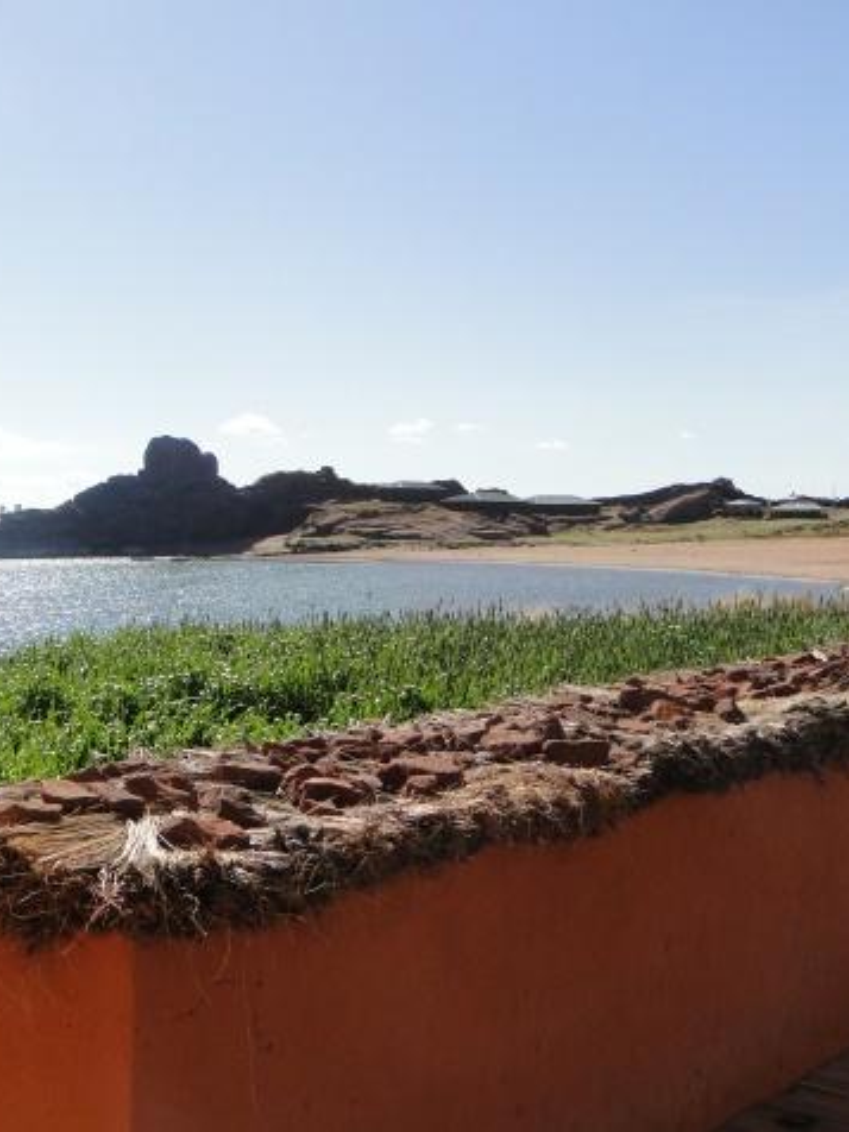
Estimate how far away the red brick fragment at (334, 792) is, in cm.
301.6
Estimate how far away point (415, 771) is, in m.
3.195
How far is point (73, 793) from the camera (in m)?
2.814
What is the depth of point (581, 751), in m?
3.422
